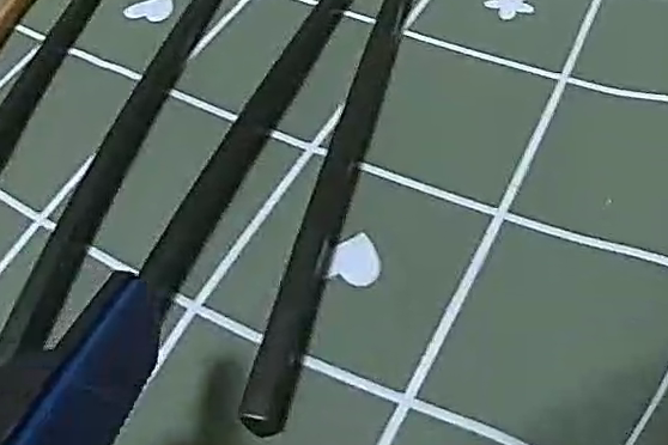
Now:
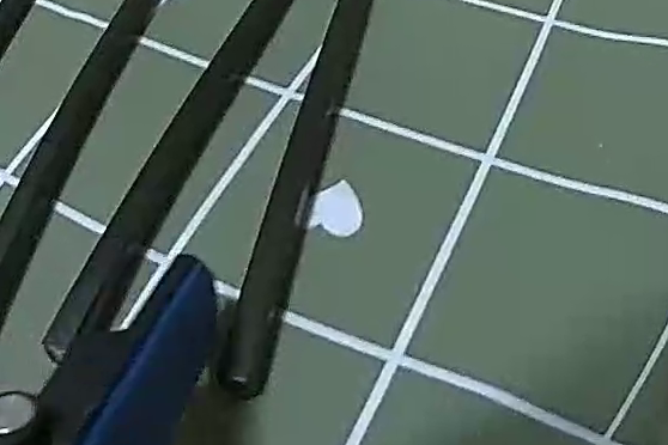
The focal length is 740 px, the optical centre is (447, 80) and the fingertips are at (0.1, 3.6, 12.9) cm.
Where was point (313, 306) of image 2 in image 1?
[331, 350]
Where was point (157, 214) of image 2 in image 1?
[186, 260]
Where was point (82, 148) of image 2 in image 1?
[115, 196]
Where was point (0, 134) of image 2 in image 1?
[36, 179]
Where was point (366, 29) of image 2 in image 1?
[388, 85]
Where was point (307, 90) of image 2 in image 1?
[329, 144]
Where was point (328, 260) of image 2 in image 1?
[346, 307]
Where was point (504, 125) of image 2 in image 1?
[517, 180]
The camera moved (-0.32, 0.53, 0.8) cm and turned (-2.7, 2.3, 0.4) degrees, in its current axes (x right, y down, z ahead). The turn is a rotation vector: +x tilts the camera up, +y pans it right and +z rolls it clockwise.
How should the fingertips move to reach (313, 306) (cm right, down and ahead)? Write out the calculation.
Same point in image 1: (331, 350)
Lens distortion: too large to triangulate
Depth by eye ≈ 12.8 cm
Right of the camera ≈ -2.4 cm
Down from the camera ≈ 4.1 cm
Offset = (right, down, depth) − fingertips = (-2.4, 4.1, 12.8) − (0.1, 3.6, 12.9) = (-2.5, 0.5, -0.1) cm
Is that point where the fingertips would close? maybe
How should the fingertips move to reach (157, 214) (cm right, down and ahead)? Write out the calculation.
Same point in image 1: (186, 260)
Lens distortion: too large to triangulate
Depth by eye ≈ 14.0 cm
Right of the camera ≈ -5.9 cm
Down from the camera ≈ 2.7 cm
Offset = (right, down, depth) − fingertips = (-5.9, 2.7, 14.0) − (0.1, 3.6, 12.9) = (-6.0, -0.9, 1.1) cm
Is that point where the fingertips would close? no
